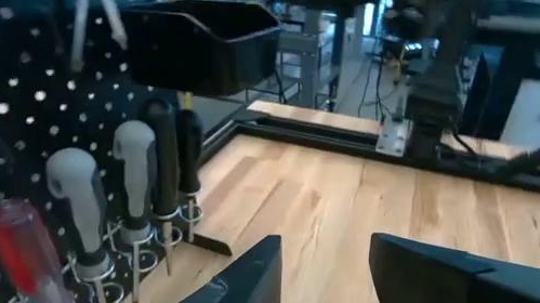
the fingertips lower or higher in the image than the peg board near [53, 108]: lower
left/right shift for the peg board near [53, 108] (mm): left: 185
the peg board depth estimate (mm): 245
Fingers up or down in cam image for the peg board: up
